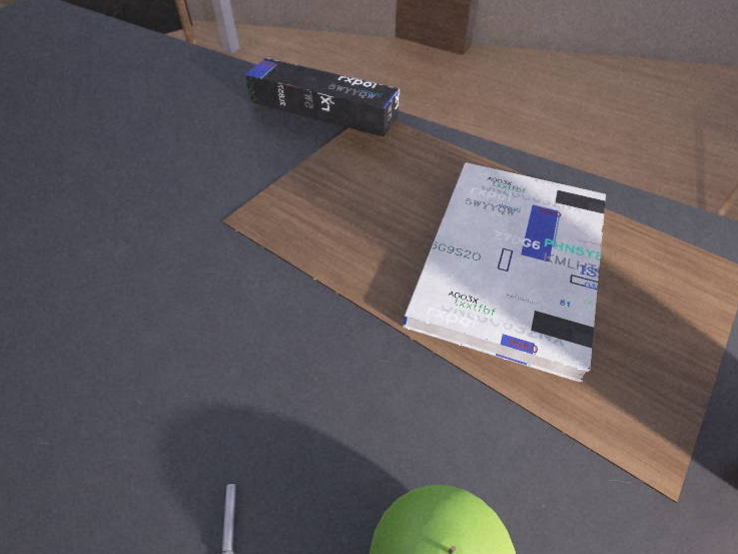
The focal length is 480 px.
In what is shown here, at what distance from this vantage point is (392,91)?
57.6 centimetres

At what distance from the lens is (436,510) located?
254mm

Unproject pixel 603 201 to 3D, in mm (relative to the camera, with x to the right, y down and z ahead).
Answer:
(239, -76, 483)

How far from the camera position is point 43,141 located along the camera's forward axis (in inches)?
22.81

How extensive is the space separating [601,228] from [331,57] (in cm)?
252.1

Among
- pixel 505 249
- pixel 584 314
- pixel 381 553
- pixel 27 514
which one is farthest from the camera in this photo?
pixel 505 249

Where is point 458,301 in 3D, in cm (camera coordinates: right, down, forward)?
(7.6, 2.0, 40.4)

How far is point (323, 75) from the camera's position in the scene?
59.9 cm

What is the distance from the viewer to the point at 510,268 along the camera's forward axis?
1.400ft

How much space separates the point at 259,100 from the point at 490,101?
200.6 cm

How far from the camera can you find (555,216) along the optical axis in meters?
0.47

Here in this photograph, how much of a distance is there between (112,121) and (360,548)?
1.877ft

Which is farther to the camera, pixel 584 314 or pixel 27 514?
pixel 584 314

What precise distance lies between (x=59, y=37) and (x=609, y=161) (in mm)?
2024

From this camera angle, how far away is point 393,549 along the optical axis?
247 mm

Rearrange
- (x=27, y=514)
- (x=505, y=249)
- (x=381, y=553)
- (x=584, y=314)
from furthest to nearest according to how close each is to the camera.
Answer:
(x=505, y=249) → (x=584, y=314) → (x=27, y=514) → (x=381, y=553)

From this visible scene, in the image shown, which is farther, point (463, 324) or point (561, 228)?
point (561, 228)

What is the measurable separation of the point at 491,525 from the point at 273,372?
0.20 meters

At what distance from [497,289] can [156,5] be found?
1.54 meters

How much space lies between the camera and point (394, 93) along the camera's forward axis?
573 millimetres

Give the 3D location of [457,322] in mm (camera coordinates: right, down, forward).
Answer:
(72, 37, 391)

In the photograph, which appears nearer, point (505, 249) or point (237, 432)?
point (237, 432)

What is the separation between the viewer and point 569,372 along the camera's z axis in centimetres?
37.5
